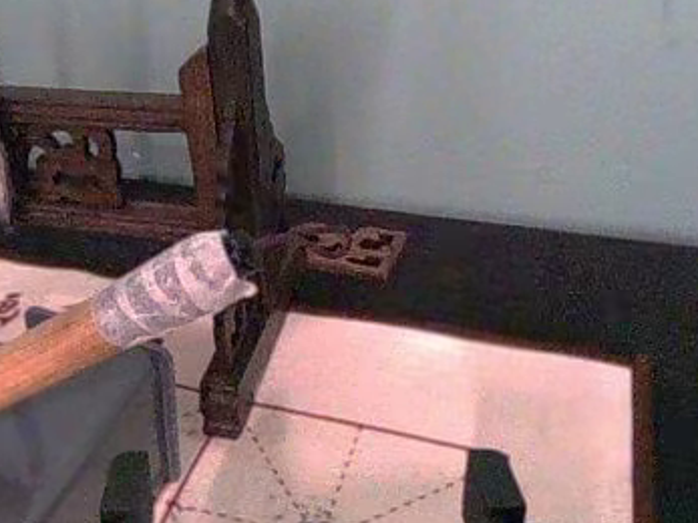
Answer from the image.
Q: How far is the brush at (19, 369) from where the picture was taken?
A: ~0.169 meters.
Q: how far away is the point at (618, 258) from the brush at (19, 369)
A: ~0.273 meters.
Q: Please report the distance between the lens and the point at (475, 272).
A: ~0.358 meters.
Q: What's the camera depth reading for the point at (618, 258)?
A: ~0.363 meters.
